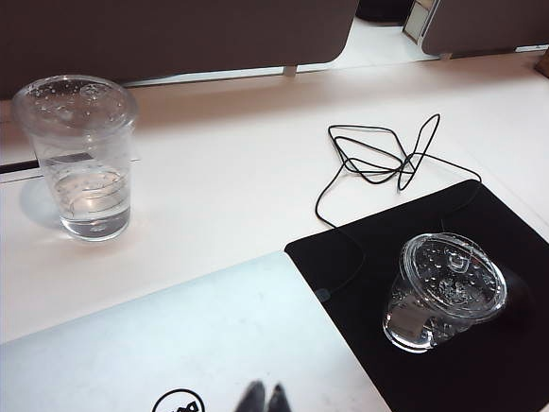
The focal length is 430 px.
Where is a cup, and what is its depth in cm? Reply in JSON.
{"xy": [442, 293], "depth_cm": 37.0}
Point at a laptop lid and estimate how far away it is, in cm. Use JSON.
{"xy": [121, 360], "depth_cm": 35.8}
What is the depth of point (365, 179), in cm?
62.1
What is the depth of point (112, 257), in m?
0.442
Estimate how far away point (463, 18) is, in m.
0.879
